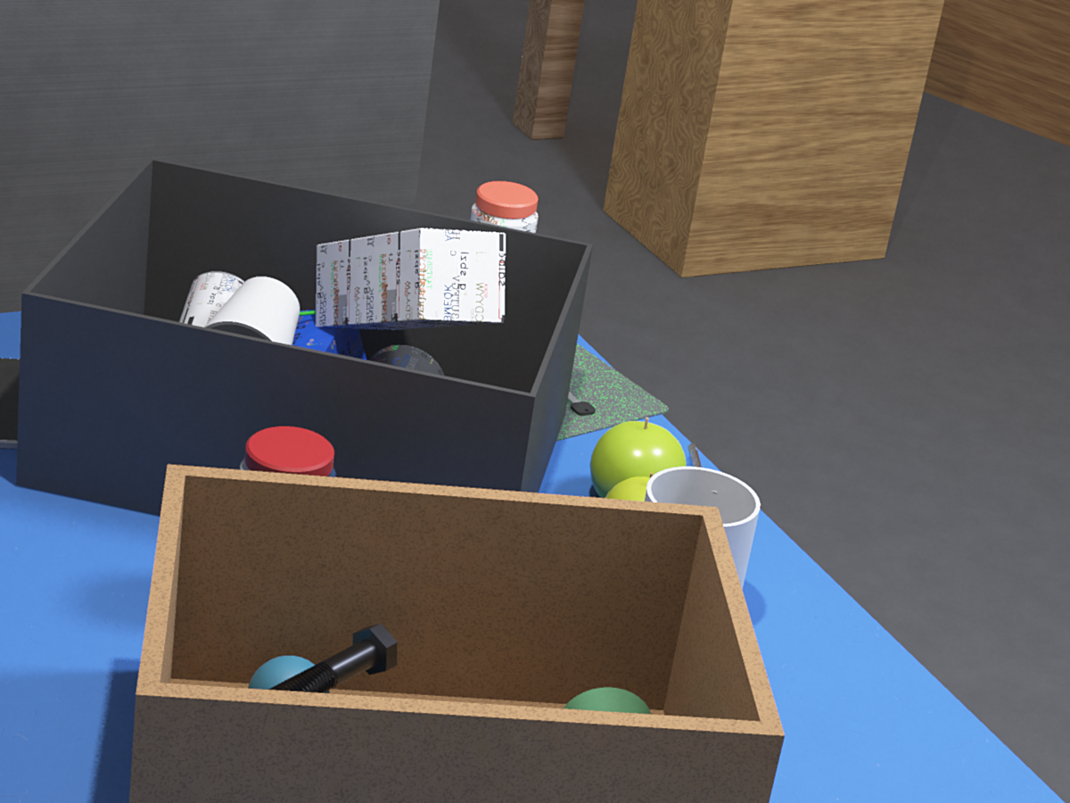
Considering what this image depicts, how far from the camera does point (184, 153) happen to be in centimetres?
227.9

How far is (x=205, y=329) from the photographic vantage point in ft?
5.375

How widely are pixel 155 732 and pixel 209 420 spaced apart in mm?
460

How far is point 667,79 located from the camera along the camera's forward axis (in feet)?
12.842

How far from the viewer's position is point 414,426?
5.393ft

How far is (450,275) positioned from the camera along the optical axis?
1.683m

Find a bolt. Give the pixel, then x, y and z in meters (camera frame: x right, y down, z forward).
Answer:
(348, 662), at (-0.126, 0.176, 1.467)

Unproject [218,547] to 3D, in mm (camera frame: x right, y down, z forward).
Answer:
(-216, 100, 1482)

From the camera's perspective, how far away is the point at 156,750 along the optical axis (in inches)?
49.39

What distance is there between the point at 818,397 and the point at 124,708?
88.38 inches

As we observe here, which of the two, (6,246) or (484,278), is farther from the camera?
(6,246)

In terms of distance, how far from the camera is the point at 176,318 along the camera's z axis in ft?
6.485

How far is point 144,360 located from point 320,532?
26.2 cm

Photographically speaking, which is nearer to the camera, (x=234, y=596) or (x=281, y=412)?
(x=234, y=596)

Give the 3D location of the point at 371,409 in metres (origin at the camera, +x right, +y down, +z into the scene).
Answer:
(-0.124, 0.006, 1.644)

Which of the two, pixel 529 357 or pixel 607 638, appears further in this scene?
pixel 529 357

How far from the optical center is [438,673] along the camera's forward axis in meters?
1.546

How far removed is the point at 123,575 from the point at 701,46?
93.21 inches
